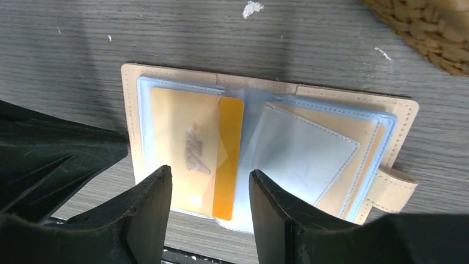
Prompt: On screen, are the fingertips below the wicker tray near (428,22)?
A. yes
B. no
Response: A

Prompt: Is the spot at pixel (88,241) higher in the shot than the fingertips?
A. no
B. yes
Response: A

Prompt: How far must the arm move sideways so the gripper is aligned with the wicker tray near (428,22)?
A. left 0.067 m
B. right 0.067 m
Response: B

